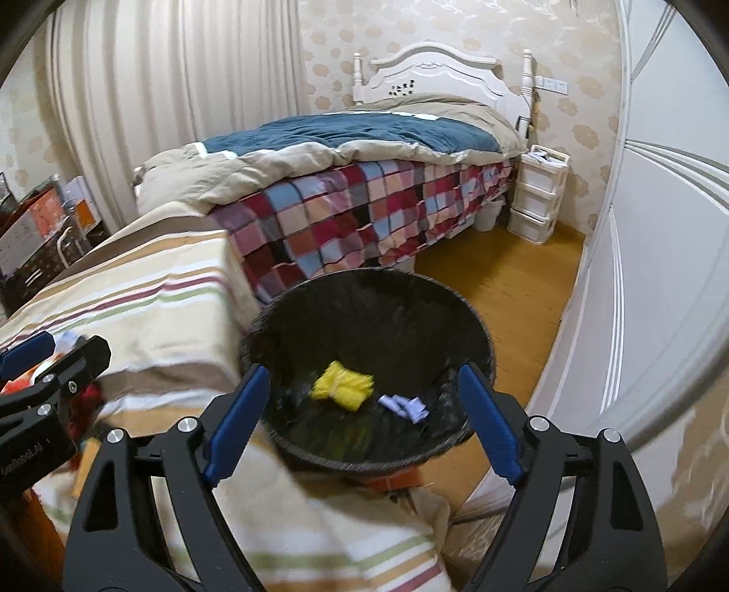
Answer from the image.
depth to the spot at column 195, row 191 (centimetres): 42.5
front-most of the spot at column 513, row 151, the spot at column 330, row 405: spot at column 330, row 405
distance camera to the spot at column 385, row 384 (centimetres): 37.9
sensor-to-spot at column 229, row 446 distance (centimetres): 6.9
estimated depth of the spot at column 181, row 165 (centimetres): 59.7
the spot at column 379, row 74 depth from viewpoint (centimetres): 188.0
